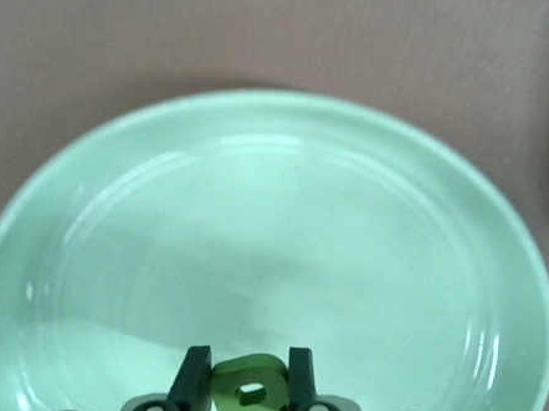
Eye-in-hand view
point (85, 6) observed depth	14.6cm
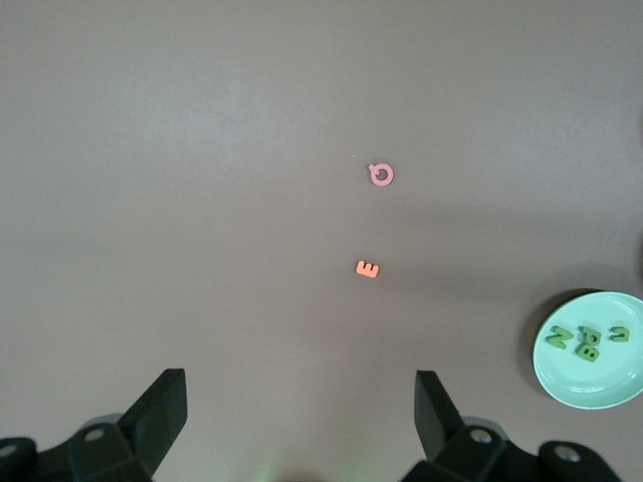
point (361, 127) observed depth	57.2cm
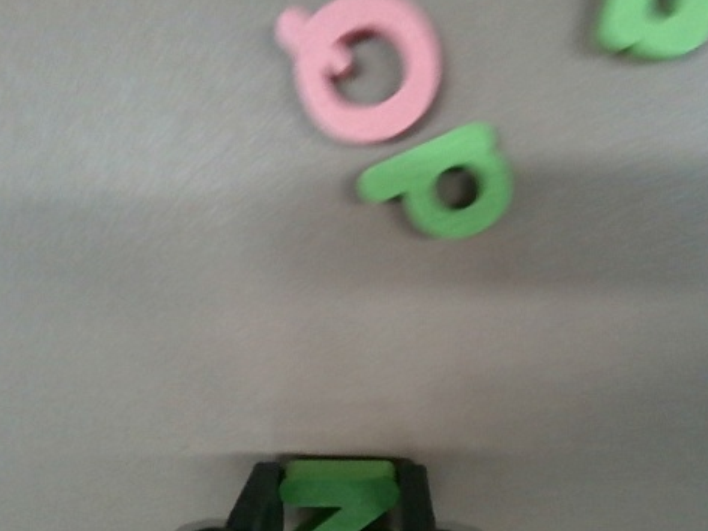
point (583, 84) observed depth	13.7cm
